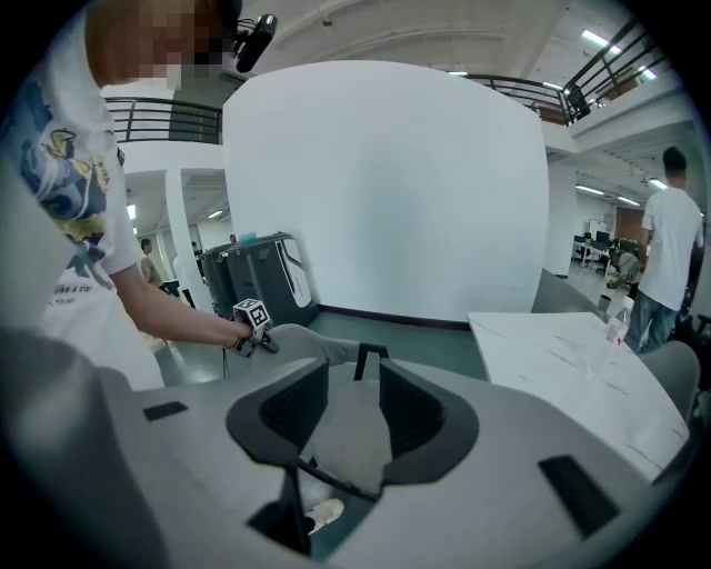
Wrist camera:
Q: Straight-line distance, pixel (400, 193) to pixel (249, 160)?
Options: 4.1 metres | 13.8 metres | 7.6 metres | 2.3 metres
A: 2.3 metres
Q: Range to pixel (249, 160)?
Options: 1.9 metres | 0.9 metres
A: 1.9 metres
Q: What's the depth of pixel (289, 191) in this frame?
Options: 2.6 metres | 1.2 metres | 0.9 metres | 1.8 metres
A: 1.8 metres
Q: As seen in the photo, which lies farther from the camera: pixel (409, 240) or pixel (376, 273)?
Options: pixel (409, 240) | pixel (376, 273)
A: pixel (376, 273)
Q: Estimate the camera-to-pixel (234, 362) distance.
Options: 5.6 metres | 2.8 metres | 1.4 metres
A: 1.4 metres
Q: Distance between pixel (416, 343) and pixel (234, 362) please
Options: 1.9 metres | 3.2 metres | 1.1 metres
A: 1.9 metres
